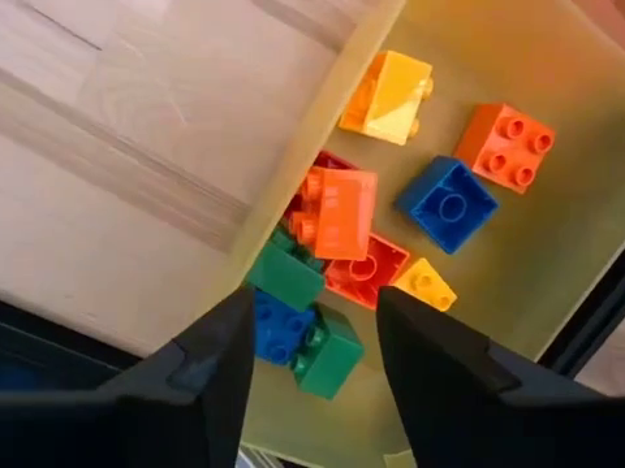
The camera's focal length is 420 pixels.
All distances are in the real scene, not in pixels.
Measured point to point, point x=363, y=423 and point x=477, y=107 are 16.5 cm apart.
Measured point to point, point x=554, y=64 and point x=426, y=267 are 9.7 cm apart.
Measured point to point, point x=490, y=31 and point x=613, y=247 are 9.8 cm apart.
